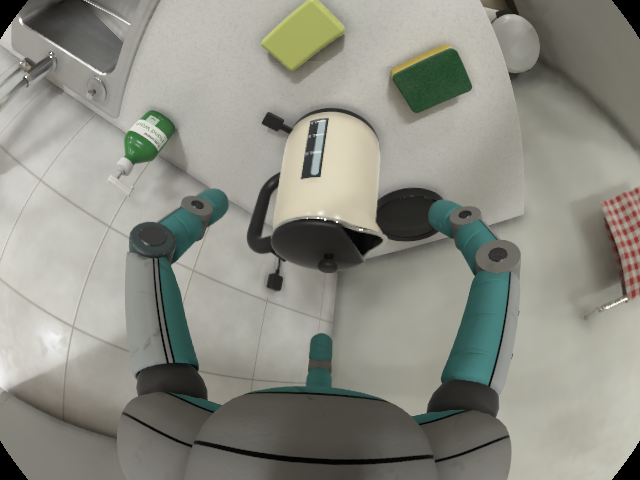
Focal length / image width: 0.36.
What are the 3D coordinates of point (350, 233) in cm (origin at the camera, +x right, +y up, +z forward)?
(4.6, 1.0, 34.0)

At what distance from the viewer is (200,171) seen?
1.469 ft

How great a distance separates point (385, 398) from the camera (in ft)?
1.54

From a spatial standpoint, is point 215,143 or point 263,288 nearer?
point 215,143

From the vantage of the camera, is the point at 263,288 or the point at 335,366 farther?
the point at 335,366

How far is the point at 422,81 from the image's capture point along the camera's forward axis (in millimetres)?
215

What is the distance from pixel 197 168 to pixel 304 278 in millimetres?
419

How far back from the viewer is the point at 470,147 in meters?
0.31

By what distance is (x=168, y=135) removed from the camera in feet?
1.06

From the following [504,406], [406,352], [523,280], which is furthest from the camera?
[406,352]

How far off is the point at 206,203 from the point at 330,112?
0.819 feet

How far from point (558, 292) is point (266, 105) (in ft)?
2.27

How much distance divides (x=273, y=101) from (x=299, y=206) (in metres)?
0.20

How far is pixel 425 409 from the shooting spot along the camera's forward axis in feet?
1.28

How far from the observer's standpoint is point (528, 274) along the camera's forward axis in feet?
1.20

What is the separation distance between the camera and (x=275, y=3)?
0.17 meters

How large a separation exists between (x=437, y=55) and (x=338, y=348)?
28.43 inches

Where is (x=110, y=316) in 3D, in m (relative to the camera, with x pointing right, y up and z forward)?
(-0.369, -0.135, 0.264)

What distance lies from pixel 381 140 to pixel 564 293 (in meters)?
0.52

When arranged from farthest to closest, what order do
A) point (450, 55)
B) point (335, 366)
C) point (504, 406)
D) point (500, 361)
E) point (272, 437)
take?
point (335, 366), point (504, 406), point (450, 55), point (500, 361), point (272, 437)

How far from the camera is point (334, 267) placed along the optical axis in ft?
0.80

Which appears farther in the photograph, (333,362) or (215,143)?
(333,362)

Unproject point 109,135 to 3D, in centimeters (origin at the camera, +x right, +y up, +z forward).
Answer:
(-45.8, 22.7, 30.5)
